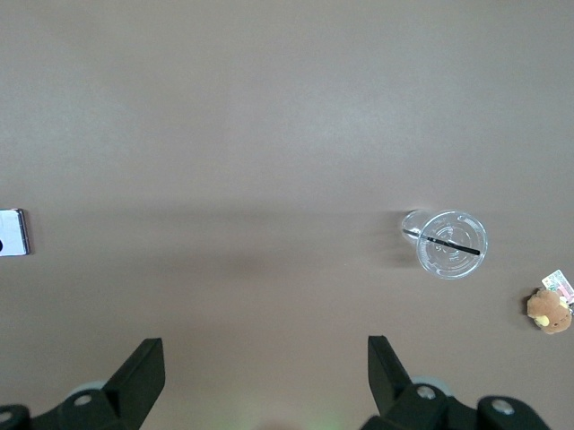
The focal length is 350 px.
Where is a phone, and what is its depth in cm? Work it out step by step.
Position in the image: (13, 231)
Opposite edges: (15, 209), (15, 255)
Span in pixels = 255 - 209 = 46 px
Actual span ≈ 8.7 cm
Distance from the camera = focal length * actual span / span in pixels = 350 * 8.7 / 46 = 66.2 cm
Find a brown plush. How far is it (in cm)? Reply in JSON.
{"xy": [548, 310], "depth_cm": 60.5}
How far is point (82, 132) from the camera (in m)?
0.609
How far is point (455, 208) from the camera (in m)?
0.610
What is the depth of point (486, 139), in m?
0.590
